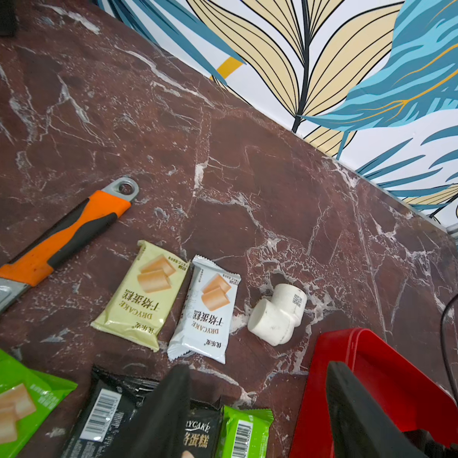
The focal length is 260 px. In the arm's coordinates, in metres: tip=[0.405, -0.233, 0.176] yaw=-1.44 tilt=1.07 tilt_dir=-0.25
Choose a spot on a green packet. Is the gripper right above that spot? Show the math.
Green packet: pixel (244, 433)
Where the gripper would land: (150, 372)
Gap right in the picture ≈ 0.080 m
Gap up in the picture ≈ -0.044 m
Picture right, in the arm's axes = (cos(yaw), sin(yaw)) = (cos(-1.44), sin(-1.44)) = (0.130, -0.991)
Picture up, in the arm's axes = (-sin(yaw), cos(yaw)) = (0.991, 0.130)
Move = gap right * picture right + gap up * picture up = 0.080 * (0.130, -0.991) + (-0.044) * (0.991, 0.130) = (-0.033, -0.085) m
Target = tip + move = (0.405, -0.233) + (-0.033, -0.085) = (0.372, -0.318) m
Length of the move = sqrt((-0.033)^2 + (-0.085)^2) = 0.091 m
Lined up (within 0.02 m)? 0.091 >= 0.02, so no
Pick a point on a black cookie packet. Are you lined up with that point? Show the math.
Black cookie packet: pixel (119, 393)
Where the gripper would land: (150, 372)
Gap right in the picture ≈ -0.023 m
Gap up in the picture ≈ -0.013 m
Picture right, in the arm's axes = (cos(yaw), sin(yaw)) = (cos(-1.44), sin(-1.44)) = (0.130, -0.991)
Picture up, in the arm's axes = (-sin(yaw), cos(yaw)) = (0.991, 0.130)
Move = gap right * picture right + gap up * picture up = -0.023 * (0.130, -0.991) + (-0.013) * (0.991, 0.130) = (-0.016, 0.021) m
Target = tip + move = (0.405, -0.233) + (-0.016, 0.021) = (0.389, -0.212) m
Length of the move = sqrt((-0.016)^2 + 0.021^2) = 0.026 m
Lined up (within 0.02 m)? 0.026 >= 0.02, so no
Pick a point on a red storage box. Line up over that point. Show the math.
Red storage box: pixel (417, 404)
Where the gripper would land: (150, 372)
Gap right in the picture ≈ 0.351 m
Gap up in the picture ≈ -0.040 m
Picture right, in the arm's axes = (cos(yaw), sin(yaw)) = (cos(-1.44), sin(-1.44)) = (0.130, -0.991)
Picture up, in the arm's axes = (-sin(yaw), cos(yaw)) = (0.991, 0.130)
Move = gap right * picture right + gap up * picture up = 0.351 * (0.130, -0.991) + (-0.040) * (0.991, 0.130) = (0.006, -0.353) m
Target = tip + move = (0.405, -0.233) + (0.006, -0.353) = (0.411, -0.586) m
Length of the move = sqrt(0.006^2 + (-0.353)^2) = 0.353 m
Lined up before the move (within 0.02 m)? 0.353 >= 0.02, so no
